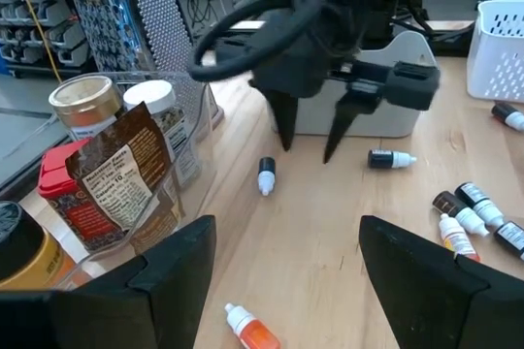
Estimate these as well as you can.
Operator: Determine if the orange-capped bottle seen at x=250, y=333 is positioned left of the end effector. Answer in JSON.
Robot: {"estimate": true}
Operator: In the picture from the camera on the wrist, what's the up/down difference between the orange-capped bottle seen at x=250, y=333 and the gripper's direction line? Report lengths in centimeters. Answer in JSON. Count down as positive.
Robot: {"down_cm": 11.6}
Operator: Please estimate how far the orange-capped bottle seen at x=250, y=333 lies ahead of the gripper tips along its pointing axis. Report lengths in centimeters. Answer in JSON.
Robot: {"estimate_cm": 6.6}
